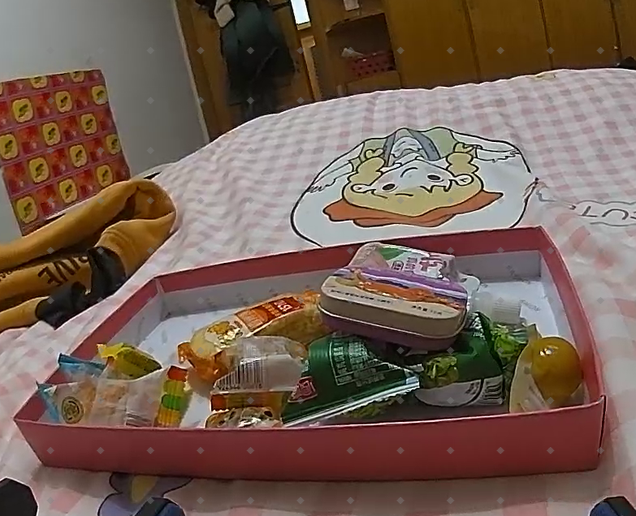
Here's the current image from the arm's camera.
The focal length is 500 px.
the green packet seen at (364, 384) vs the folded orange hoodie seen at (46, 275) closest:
the green packet
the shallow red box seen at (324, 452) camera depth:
0.170 m
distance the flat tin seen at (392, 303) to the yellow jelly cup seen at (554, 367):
0.068 m
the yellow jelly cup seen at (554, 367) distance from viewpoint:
0.172 m
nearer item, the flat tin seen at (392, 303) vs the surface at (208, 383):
the flat tin seen at (392, 303)
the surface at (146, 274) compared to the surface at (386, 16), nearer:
the surface at (146, 274)
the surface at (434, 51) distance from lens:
2.510 m
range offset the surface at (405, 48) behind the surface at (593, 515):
2.459 m
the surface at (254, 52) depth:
2.928 m
